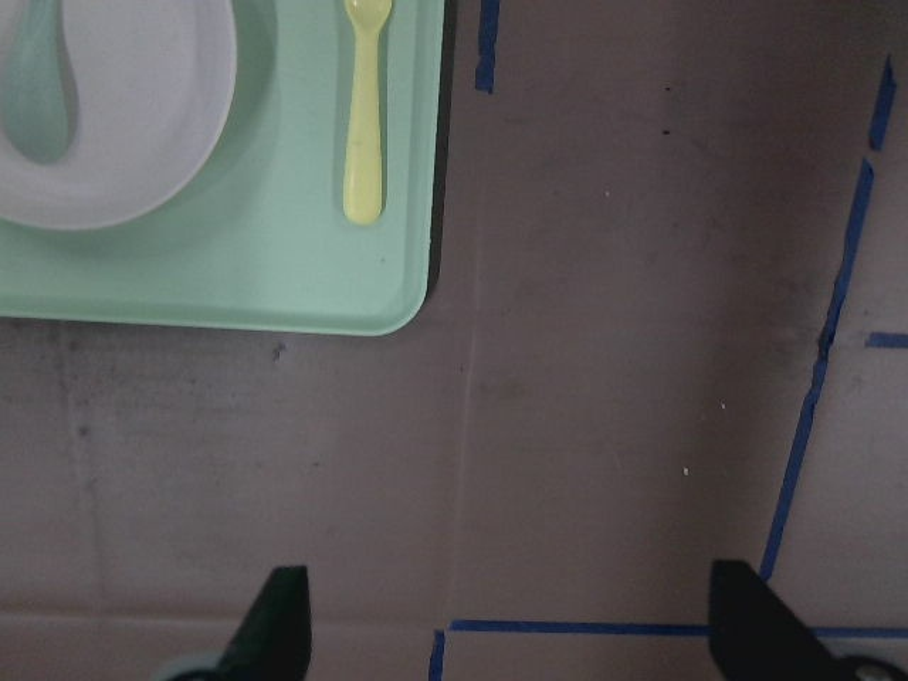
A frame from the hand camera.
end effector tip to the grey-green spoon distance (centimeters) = 36.9
